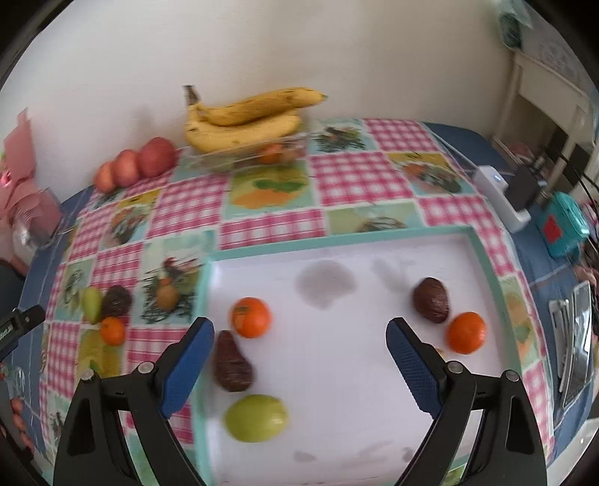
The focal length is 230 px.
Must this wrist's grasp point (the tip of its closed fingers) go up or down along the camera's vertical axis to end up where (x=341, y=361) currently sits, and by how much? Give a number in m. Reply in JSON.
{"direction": "down", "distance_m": 0.053}

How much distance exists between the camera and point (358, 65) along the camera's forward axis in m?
0.305

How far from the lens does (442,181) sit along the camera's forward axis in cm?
27.4

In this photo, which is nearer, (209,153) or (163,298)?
(163,298)

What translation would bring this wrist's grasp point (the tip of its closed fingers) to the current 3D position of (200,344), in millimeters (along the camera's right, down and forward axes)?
(-45, 3, -38)

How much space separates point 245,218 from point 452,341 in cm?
25.8

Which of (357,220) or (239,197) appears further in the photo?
(239,197)

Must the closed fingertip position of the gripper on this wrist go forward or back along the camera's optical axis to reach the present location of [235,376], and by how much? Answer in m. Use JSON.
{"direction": "forward", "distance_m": 0.029}

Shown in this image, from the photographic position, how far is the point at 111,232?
297 mm

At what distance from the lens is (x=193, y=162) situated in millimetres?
370

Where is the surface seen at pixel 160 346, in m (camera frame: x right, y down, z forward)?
(-0.149, 0.096, 0.201)

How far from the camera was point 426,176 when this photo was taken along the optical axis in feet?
0.930

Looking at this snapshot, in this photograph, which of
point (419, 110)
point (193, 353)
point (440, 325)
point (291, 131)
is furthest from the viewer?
point (419, 110)

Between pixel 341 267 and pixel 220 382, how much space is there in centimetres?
15.6

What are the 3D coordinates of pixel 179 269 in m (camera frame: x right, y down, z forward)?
(-0.141, 0.015, 0.249)

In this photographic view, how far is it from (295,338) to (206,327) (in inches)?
4.38

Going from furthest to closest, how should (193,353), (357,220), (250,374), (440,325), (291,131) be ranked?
(291,131) → (357,220) → (440,325) → (250,374) → (193,353)

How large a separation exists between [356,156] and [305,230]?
172 millimetres

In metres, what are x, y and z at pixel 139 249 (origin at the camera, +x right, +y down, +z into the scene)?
(-0.225, -0.011, 0.270)

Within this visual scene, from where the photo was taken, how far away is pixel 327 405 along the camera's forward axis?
0.162 m

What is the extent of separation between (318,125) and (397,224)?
267mm

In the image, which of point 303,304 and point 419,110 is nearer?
point 303,304

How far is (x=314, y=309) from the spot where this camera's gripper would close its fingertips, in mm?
81

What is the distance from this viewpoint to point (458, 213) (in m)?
0.242

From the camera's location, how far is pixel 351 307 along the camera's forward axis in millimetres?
205

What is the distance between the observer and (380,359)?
0.177 m

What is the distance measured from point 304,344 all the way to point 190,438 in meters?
0.151
